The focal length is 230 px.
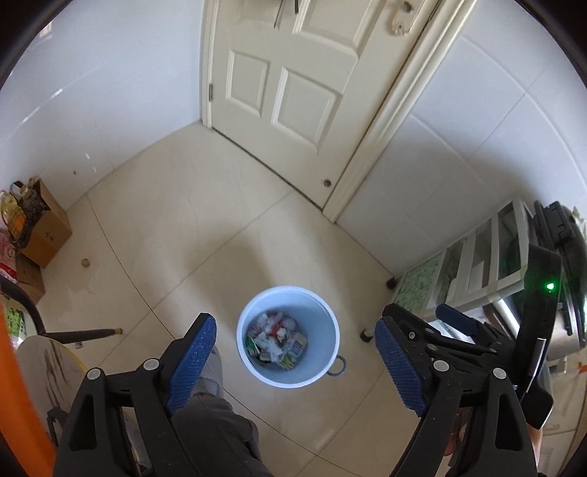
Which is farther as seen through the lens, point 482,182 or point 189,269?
point 189,269

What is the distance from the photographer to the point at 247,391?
0.609 m

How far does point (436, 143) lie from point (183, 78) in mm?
994

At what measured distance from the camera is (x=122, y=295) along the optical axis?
24.58 inches

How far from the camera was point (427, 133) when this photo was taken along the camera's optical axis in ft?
1.541

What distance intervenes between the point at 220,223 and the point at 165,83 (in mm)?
667

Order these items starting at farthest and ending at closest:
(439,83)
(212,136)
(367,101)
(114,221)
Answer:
(212,136)
(114,221)
(367,101)
(439,83)

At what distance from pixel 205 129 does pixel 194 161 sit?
22.7 cm

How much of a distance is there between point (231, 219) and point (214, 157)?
330 millimetres

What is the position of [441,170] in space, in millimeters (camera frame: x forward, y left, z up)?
(505, -410, 211)

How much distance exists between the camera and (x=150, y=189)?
79.7cm

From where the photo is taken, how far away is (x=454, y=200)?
527mm

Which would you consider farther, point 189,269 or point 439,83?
point 189,269

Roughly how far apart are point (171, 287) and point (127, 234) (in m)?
0.287

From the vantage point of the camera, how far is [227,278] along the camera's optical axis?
0.732 meters

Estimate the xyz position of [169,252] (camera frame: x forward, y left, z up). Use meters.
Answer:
(0.722, 0.426, -0.017)

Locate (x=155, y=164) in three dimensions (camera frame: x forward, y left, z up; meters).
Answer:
(0.847, 0.607, 0.369)

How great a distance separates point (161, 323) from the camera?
627 mm

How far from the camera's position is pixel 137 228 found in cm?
72.4

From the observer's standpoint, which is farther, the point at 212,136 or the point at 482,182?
the point at 212,136

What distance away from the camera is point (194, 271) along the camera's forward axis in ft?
2.356

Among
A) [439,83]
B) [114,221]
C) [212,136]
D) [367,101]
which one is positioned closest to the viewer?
[439,83]

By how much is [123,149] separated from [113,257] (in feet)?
1.581
